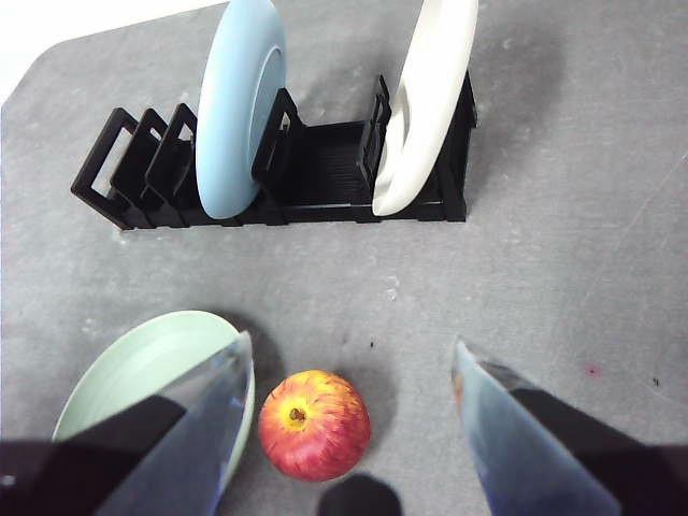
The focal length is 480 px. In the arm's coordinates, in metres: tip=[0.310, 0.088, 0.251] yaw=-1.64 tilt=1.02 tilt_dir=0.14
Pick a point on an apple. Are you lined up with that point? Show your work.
Apple: at (314, 424)
Spot straight below the gripper: (462, 495)
Gap right in the picture ≈ -0.081 m
Gap up in the picture ≈ 0.034 m
Picture right, in the arm's axes = (cos(yaw), sin(yaw)) = (cos(-1.64), sin(-1.64)) = (-0.069, -0.998)
Picture up, in the arm's axes = (-sin(yaw), cos(yaw)) = (0.998, -0.069)
Move = gap right × picture right + gap up × picture up = -0.081 × (-0.069, -0.998) + 0.034 × (0.998, -0.069) = (0.040, 0.078) m
New position = tip + move = (0.310, 0.088) + (0.040, 0.078) = (0.350, 0.166) m
Distance to move = √(0.040² + 0.078²) = 0.088 m
Lined up (within 0.02 m)? 0.088 ≥ 0.02, so no
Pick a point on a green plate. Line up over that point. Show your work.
Green plate: at (135, 371)
Spot straight below the gripper: (462, 495)
Gap right in the picture ≈ -0.289 m
Gap up in the picture ≈ 0.115 m
Picture right, in the arm's axes = (cos(yaw), sin(yaw)) = (cos(-1.64), sin(-1.64)) = (-0.069, -0.998)
Picture up, in the arm's axes = (-sin(yaw), cos(yaw)) = (0.998, -0.069)
Move = gap right × picture right + gap up × picture up = -0.289 × (-0.069, -0.998) + 0.115 × (0.998, -0.069) = (0.135, 0.280) m
New position = tip + move = (0.310, 0.088) + (0.135, 0.280) = (0.445, 0.368) m
Distance to move = √(0.135² + 0.280²) = 0.311 m
Lined up to begin with (within 0.02 m)? 0.311 ≥ 0.02, so no
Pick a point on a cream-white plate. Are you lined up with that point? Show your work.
Cream-white plate: at (431, 98)
Spot straight below the gripper: (462, 495)
Gap right in the picture ≈ 0.025 m (measured parallel to the ground, though from here the point appears left of the landing spot)
Gap up in the picture ≈ 0.184 m
Picture right, in the arm's axes = (cos(yaw), sin(yaw)) = (cos(-1.64), sin(-1.64)) = (-0.069, -0.998)
Picture up, in the arm's axes = (-sin(yaw), cos(yaw)) = (0.998, -0.069)
Move = gap right × picture right + gap up × picture up = 0.025 × (-0.069, -0.998) + 0.184 × (0.998, -0.069) = (0.182, -0.038) m
New position = tip + move = (0.310, 0.088) + (0.182, -0.038) = (0.492, 0.050) m
Distance to move = √(0.182² + (-0.038)²) = 0.186 m
Lined up (within 0.02 m)? 0.186 ≥ 0.02, so no
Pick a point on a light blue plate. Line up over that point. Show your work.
Light blue plate: at (241, 102)
Spot straight below the gripper: (462, 495)
Gap right in the picture ≈ -0.111 m
Gap up in the picture ≈ 0.239 m
Picture right, in the arm's axes = (cos(yaw), sin(yaw)) = (cos(-1.64), sin(-1.64)) = (-0.069, -0.998)
Picture up, in the arm's axes = (-sin(yaw), cos(yaw)) = (0.998, -0.069)
Move = gap right × picture right + gap up × picture up = -0.111 × (-0.069, -0.998) + 0.239 × (0.998, -0.069) = (0.246, 0.094) m
New position = tip + move = (0.310, 0.088) + (0.246, 0.094) = (0.556, 0.182) m
Distance to move = √(0.246² + 0.094²) = 0.263 m
Lined up to begin with (within 0.02 m)? 0.263 ≥ 0.02, so no
